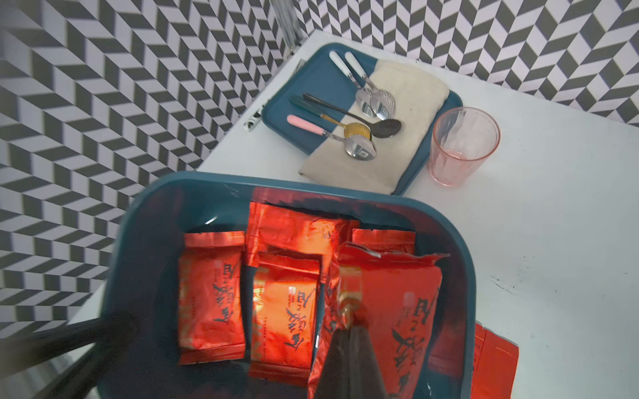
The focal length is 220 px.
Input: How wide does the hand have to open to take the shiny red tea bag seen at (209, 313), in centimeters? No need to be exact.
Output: 5 cm
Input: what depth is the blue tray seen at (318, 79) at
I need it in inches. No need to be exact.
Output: 18 in
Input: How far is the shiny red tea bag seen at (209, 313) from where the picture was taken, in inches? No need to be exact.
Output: 8 in
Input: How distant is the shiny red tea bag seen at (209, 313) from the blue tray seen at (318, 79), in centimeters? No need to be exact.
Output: 42 cm
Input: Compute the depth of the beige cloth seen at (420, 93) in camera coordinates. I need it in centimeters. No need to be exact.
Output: 37 cm
